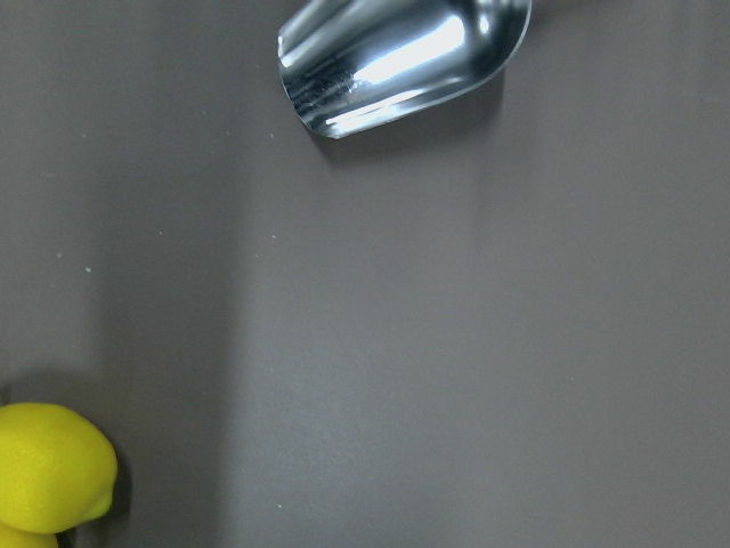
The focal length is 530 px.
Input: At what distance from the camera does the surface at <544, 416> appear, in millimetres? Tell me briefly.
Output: The camera sees the surface at <544, 416> at a depth of 357 millimetres.
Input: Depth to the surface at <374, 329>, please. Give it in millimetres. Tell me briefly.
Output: The surface at <374, 329> appears at a camera distance of 348 millimetres.
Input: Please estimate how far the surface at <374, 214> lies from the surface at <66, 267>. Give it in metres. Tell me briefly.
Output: The estimated distance from the surface at <66, 267> to the surface at <374, 214> is 0.201 metres.
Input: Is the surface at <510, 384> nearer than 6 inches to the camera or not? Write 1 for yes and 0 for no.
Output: 0
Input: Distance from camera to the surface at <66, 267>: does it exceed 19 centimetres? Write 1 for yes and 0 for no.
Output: 1
